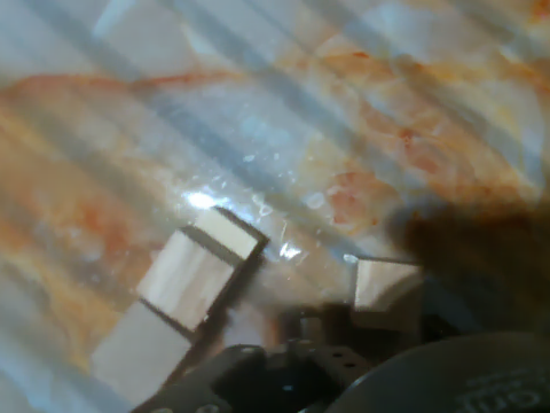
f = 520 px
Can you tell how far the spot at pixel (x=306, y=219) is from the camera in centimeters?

26.3 cm

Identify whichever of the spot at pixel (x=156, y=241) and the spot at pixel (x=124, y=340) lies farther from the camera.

The spot at pixel (x=156, y=241)

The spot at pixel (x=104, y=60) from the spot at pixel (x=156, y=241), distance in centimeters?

9.7 cm

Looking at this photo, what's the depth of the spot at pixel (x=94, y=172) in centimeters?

27.0 cm

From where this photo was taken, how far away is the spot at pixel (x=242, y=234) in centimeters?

23.5 cm

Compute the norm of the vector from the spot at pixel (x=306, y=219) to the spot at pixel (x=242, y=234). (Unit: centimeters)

4.2 cm

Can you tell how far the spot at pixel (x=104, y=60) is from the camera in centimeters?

27.0 cm

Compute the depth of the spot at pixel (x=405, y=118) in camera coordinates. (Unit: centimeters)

26.1 cm

